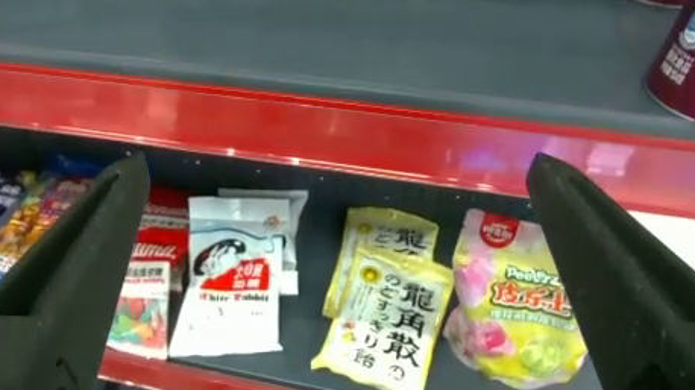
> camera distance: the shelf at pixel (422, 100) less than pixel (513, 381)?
yes
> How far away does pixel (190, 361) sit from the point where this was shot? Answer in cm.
60.0 cm
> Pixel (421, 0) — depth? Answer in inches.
14.7 in
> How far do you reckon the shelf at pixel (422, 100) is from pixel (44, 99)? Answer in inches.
8.9 in
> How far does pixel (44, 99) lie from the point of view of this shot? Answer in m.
0.291 m
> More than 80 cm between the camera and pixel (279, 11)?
no
